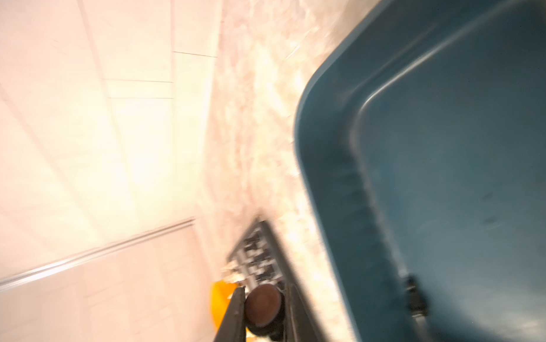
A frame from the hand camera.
Operator: How far is the surface at column 356, row 39 from where the picture was taken? A rough figure will do. Use a full sentence.
Robot: The z-distance from the camera to the surface at column 356, row 39 is 5 inches.
Operator: So how far away from us is the surface at column 210, row 156 in this picture? A rough figure will do. Use a full sentence.
Robot: Looking through the camera, the surface at column 210, row 156 is about 21 inches away.
Operator: From the camera's point of view, is the surface at column 243, row 171 or the surface at column 267, row 243 farther away? Use a full sentence.
Robot: Comparing the surface at column 243, row 171 and the surface at column 267, row 243, the more distant object is the surface at column 243, row 171.
Operator: What's the distance from my viewpoint to the surface at column 241, row 114? A rough figure will do. Use a full sentence.
Robot: The surface at column 241, row 114 lies at roughly 14 inches from the camera.
Operator: Work out whether the surface at column 98, row 11 or the surface at column 306, row 119 is the more distant one. Use a full sentence.
Robot: Measured from the camera, the farther of the surface at column 98, row 11 and the surface at column 306, row 119 is the surface at column 98, row 11.
